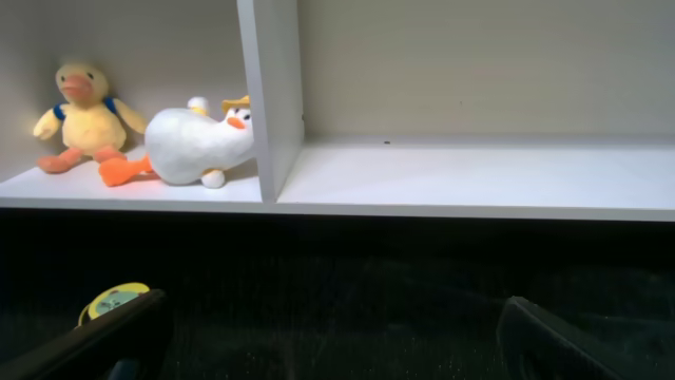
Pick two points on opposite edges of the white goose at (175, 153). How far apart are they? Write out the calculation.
Physical size ≈ 7.5 cm
Edges: (174, 108), (177, 182)
Size in the image = √((177 - 174)² + (182 - 108)²) = 74 px
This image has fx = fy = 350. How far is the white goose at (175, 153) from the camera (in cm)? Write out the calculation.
Depth = focal length × physical size / size in the image = 350 × 7.5 / 74 = 35.5 cm
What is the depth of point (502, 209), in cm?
30.0
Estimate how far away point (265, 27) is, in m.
0.280
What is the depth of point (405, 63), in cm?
43.6
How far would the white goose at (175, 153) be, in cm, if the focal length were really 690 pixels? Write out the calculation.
Depth = focal length × physical size / size in the image = 690 × 7.5 / 74 = 69.9 cm
